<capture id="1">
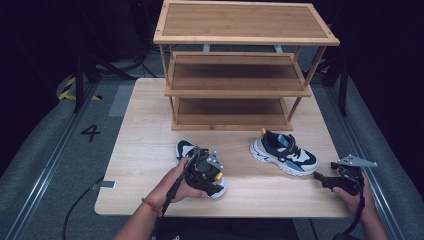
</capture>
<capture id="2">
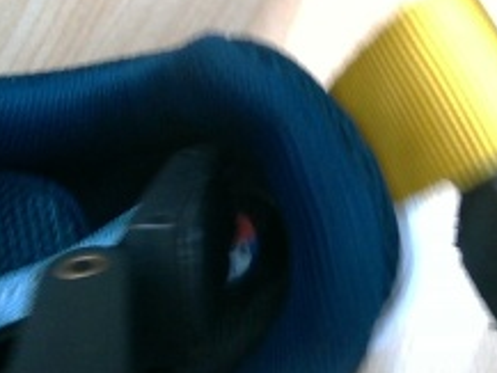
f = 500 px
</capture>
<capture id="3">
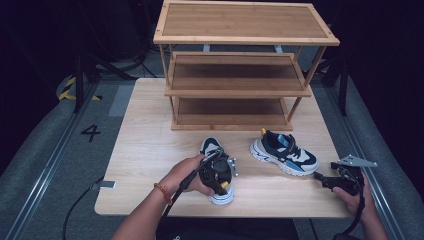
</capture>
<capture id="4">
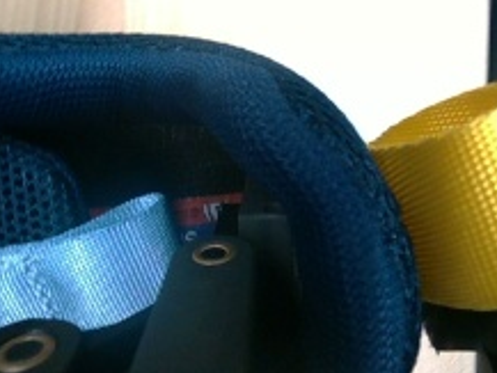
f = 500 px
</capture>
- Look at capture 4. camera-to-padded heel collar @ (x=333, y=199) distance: 69 mm
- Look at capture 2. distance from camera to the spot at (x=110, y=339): 62 mm
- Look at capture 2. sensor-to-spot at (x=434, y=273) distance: 154 mm
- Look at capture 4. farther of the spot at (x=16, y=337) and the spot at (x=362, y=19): The spot at (x=362, y=19)
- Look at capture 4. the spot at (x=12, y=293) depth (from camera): 90 mm
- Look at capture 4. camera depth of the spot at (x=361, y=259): 69 mm
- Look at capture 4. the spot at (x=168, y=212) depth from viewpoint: 101 mm
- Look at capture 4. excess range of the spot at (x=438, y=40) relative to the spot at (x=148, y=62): 73 mm
